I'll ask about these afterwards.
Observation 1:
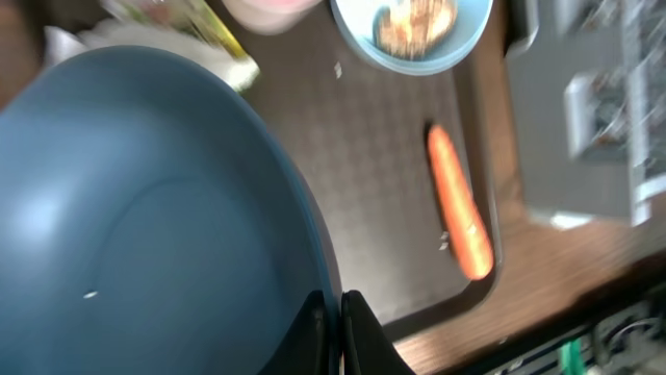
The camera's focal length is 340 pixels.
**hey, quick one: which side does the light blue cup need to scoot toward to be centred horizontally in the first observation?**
left

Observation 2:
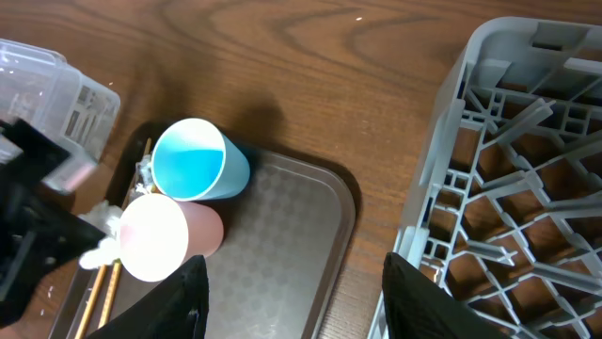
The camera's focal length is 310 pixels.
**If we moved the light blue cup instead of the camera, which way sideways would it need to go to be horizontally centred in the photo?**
right

